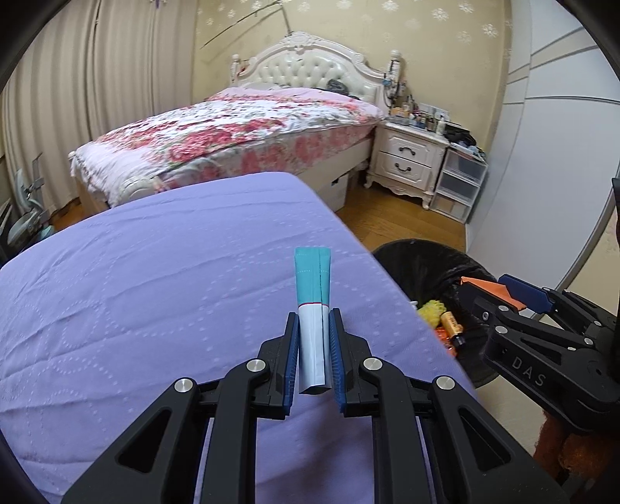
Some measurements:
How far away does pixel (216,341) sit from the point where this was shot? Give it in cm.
~15.8 cm
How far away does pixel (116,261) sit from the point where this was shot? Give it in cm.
~20.5 cm
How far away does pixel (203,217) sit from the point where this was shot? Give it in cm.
~27.3 cm
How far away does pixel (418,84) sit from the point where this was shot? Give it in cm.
~141.7 cm
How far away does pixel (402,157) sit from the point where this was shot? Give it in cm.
~149.6 cm
